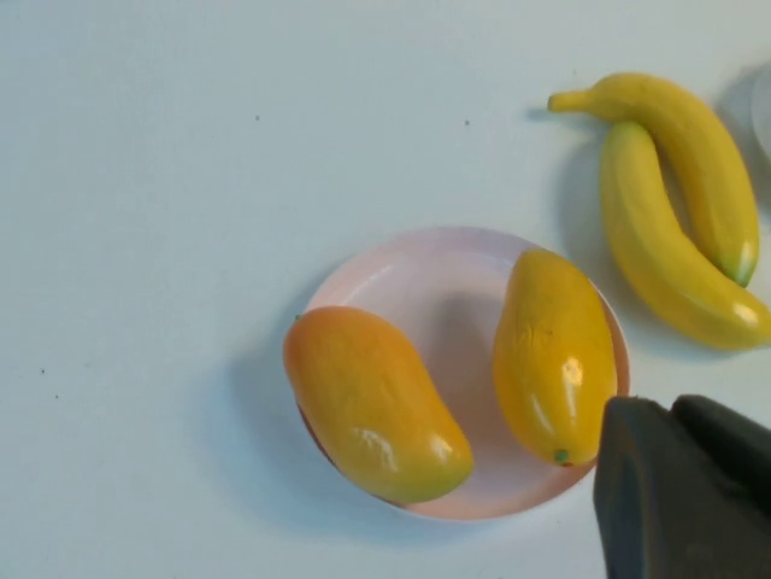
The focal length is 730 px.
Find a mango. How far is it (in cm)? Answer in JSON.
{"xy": [555, 380], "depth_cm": 34.4}
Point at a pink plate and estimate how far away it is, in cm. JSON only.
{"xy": [435, 282], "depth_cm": 45.5}
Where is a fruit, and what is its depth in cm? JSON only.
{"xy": [374, 409], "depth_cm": 34.9}
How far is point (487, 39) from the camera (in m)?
0.59
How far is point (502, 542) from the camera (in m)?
0.37
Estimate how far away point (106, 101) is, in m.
0.58
